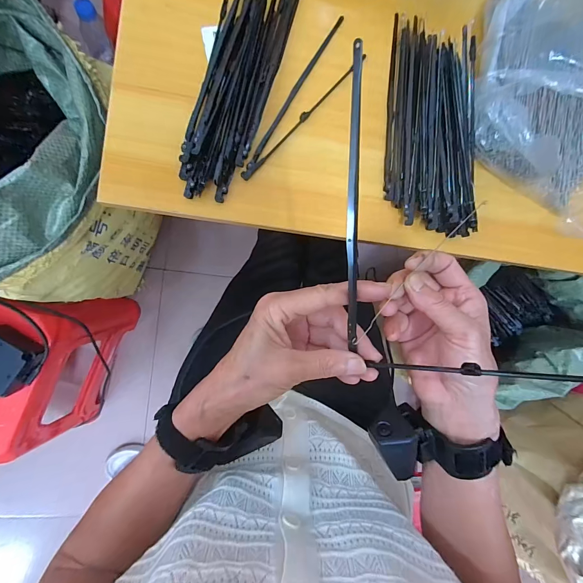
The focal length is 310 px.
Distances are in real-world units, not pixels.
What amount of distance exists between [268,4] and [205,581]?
0.457 metres

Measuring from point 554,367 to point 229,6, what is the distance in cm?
70.7

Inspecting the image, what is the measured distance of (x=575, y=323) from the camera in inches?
23.92

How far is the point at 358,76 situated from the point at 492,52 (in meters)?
0.266

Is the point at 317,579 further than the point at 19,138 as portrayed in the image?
No

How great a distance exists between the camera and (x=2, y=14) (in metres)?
0.367

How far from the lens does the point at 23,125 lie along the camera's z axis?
16.88 inches

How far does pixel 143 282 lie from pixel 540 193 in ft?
2.492

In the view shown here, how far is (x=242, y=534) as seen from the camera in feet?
0.752

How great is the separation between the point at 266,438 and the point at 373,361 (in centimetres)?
12.7

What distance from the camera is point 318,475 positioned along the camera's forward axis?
0.972ft

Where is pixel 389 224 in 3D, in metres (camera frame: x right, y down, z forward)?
(0.102, -0.070, 0.323)

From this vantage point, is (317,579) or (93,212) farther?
(93,212)

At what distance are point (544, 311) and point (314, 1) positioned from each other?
2.233ft

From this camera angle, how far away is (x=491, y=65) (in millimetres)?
303

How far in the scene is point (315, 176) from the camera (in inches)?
11.82

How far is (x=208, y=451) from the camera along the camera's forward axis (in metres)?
0.238

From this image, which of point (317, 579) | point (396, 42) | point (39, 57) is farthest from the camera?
point (39, 57)

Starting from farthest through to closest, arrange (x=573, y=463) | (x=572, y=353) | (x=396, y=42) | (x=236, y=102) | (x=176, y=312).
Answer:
(x=176, y=312), (x=572, y=353), (x=573, y=463), (x=396, y=42), (x=236, y=102)

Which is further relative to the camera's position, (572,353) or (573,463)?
(572,353)

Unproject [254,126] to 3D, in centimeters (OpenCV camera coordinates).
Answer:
(-3.4, -15.3, 28.8)

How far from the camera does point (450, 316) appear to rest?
21.5 cm

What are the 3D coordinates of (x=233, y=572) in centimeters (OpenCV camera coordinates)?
(-3.6, 17.3, 19.1)
